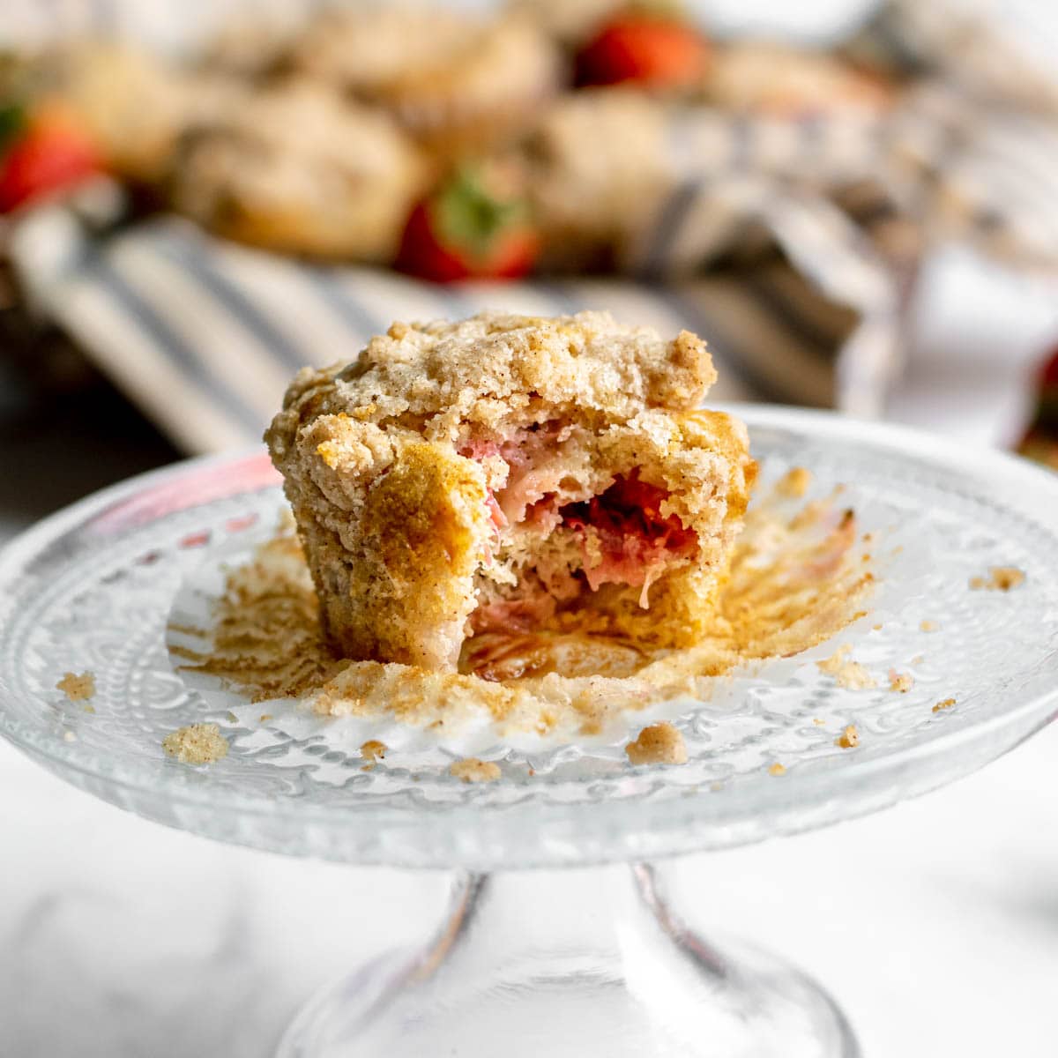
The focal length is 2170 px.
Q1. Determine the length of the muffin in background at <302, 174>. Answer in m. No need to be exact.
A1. ~0.07 m

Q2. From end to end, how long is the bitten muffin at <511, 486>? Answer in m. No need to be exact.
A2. ~0.07 m

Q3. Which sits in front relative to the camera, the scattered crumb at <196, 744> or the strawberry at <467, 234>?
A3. the scattered crumb

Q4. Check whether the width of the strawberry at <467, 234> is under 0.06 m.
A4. yep

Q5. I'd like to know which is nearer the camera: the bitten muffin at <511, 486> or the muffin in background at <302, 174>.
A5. the bitten muffin

